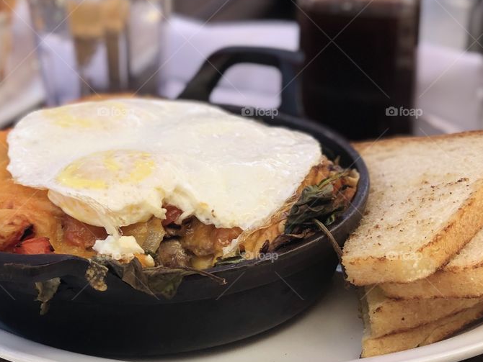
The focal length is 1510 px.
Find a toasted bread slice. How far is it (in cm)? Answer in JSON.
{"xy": [465, 314], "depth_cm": 57.4}
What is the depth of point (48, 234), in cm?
57.3
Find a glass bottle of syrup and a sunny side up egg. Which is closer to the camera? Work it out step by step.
Glass bottle of syrup: pixel (360, 30), depth ≈ 77.4 cm
Sunny side up egg: pixel (160, 162), depth ≈ 57.8 cm
Comparison: 57.8 < 77.4
Answer: sunny side up egg
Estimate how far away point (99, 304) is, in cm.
54.7
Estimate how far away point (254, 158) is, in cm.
59.7
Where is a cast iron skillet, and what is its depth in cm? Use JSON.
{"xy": [197, 293], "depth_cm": 54.7}
